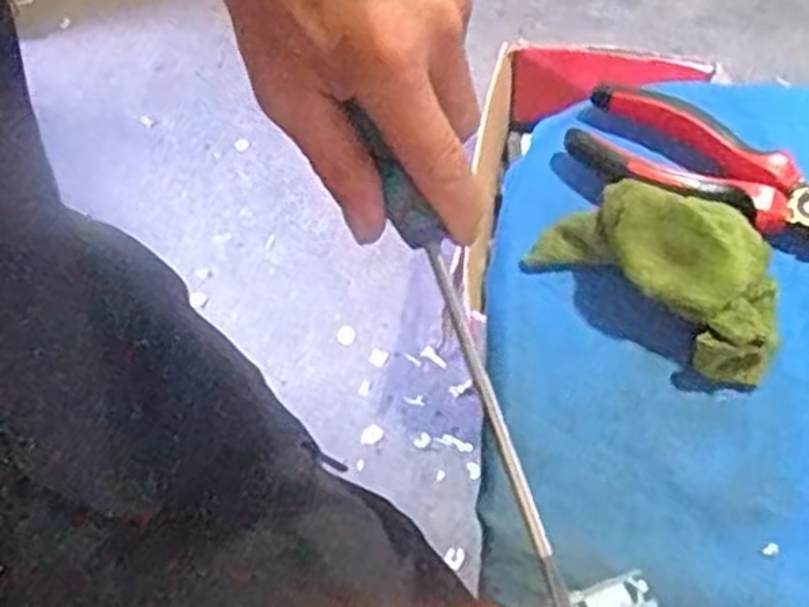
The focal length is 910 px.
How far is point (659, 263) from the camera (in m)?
0.39
